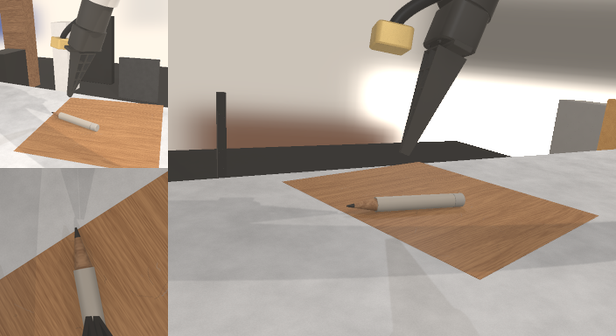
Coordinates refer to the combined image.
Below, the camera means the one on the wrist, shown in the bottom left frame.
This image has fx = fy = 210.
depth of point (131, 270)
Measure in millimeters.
171

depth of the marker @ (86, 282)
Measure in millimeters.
156

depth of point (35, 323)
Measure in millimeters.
172

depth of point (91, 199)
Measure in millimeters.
180

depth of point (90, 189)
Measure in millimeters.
180

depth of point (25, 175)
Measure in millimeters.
186

